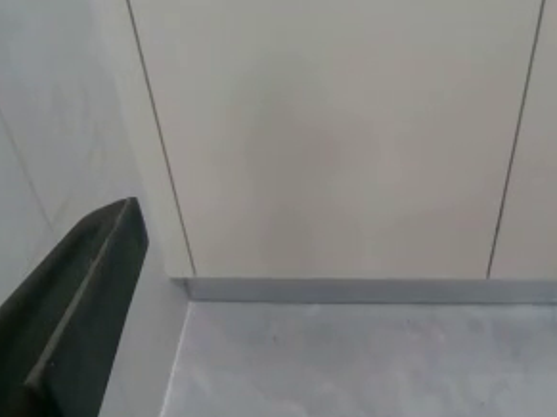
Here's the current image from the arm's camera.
Estimate the distance from the camera to the point at (284, 414).
(A) 1.668 metres
(B) 0.809 metres
B
Which is farther from the spot the photo was taken from, the point at (533, 92) or the point at (148, 295)?
(A) the point at (148, 295)
(B) the point at (533, 92)
A
Which is the closer of the two, the point at (58, 217) or the point at (425, 108)?
(A) the point at (58, 217)
(B) the point at (425, 108)
A
Are the camera and the point at (525, 153) separated by more than 2 metres?
(A) Yes
(B) No
B
Estimate the camera's range to the point at (502, 123).
(A) 0.671 metres
(B) 0.429 metres
A
How far would I have to move to get from the point at (148, 295) to the point at (425, 108) in a straight line?
(A) 0.411 metres
(B) 0.846 metres
(C) 3.580 metres
(D) 1.740 metres
A
Any idea how far the point at (525, 153) is from the point at (58, 217)?
(A) 0.497 metres
(B) 1.954 metres
(C) 0.985 metres
A
